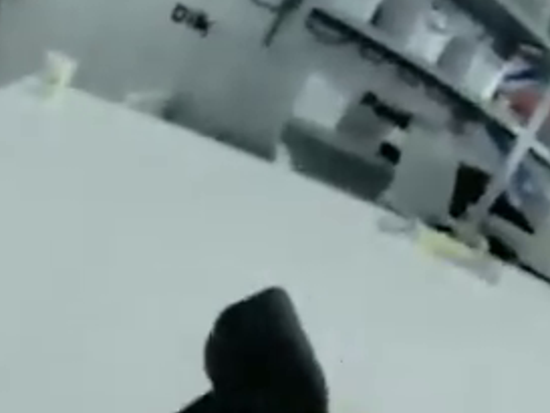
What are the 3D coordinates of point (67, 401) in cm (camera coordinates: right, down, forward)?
(-8.5, 7.6, 14.5)

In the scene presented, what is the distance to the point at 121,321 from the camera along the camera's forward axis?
7.02 inches

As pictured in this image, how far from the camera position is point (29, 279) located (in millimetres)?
201

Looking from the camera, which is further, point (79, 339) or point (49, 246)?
point (49, 246)

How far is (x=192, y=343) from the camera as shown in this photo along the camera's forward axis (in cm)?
16.8

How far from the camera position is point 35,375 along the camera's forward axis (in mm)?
154

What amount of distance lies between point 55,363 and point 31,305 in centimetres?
4.2

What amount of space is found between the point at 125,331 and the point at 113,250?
0.183ft

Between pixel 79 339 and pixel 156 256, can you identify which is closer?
pixel 79 339

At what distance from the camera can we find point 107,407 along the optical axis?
0.144 m

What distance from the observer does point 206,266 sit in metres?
0.205

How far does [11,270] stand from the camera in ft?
0.676

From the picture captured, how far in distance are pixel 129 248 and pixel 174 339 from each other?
66mm

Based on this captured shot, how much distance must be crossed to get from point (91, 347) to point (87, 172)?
15.4 cm

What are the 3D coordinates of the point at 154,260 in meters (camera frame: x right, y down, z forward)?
(-0.061, 0.027, 0.209)

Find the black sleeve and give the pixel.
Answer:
(264, 355)

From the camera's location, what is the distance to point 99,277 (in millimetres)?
201
